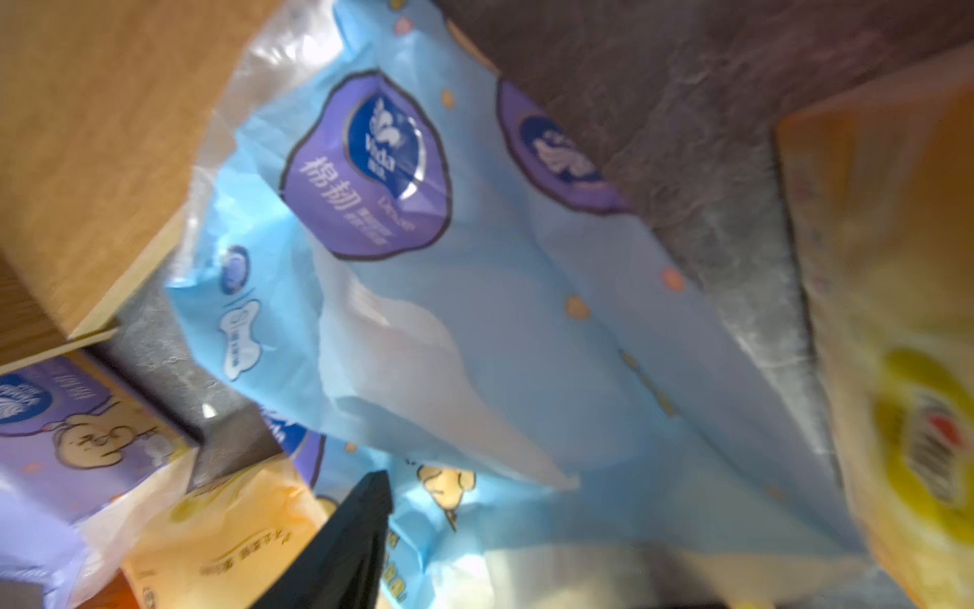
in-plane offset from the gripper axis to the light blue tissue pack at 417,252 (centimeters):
1.5 left, then 6.2 up
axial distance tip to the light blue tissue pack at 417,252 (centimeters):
1.1
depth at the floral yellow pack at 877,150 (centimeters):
6.2
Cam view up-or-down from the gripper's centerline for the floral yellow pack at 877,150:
up
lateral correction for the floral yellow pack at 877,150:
right
